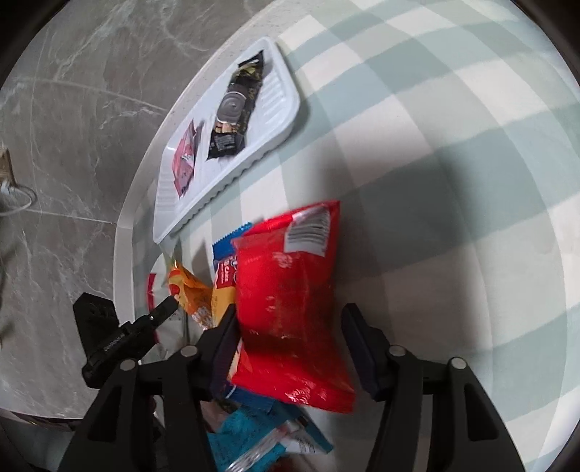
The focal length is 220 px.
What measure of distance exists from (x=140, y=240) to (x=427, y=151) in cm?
57.1

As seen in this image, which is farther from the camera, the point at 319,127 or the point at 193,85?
the point at 193,85

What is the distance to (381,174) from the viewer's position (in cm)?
11.7

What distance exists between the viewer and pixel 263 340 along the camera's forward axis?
4.02 inches

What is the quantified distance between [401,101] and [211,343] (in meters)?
0.177

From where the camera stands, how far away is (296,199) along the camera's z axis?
0.158 metres

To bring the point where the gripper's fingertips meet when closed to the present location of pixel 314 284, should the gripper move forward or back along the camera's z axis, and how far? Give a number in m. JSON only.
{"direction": "back", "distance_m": 0.025}

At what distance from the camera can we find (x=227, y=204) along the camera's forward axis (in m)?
0.217

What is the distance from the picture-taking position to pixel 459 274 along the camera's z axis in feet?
0.278

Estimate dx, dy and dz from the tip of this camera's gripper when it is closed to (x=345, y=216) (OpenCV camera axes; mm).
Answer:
(33, -56, 2)

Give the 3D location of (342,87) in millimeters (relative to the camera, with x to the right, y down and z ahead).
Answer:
(43, -130, 138)

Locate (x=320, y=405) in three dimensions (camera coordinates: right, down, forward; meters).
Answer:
(0.016, 0.080, 0.091)

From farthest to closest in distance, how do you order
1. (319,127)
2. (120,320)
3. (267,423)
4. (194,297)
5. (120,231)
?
(120,231), (120,320), (194,297), (319,127), (267,423)

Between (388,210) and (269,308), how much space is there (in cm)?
8.2

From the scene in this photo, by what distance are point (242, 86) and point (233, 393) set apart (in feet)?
0.951

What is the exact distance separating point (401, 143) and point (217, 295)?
15.9cm

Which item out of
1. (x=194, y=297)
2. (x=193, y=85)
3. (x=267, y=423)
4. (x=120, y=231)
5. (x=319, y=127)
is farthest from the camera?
(x=120, y=231)

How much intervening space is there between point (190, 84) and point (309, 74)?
0.208 metres

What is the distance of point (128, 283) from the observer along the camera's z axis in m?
0.530

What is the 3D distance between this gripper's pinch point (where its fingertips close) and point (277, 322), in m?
0.029

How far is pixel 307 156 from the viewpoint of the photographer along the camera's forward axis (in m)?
0.154

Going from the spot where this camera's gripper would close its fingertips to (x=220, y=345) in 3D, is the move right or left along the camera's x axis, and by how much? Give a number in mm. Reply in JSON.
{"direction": "left", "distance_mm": 30}

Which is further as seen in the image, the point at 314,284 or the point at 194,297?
the point at 194,297

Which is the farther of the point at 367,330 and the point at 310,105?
the point at 310,105

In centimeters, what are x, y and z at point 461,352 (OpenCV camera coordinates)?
(8.7, 5.2, 7.7)

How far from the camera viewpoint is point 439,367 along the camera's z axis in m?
0.064

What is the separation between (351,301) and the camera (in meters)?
0.122
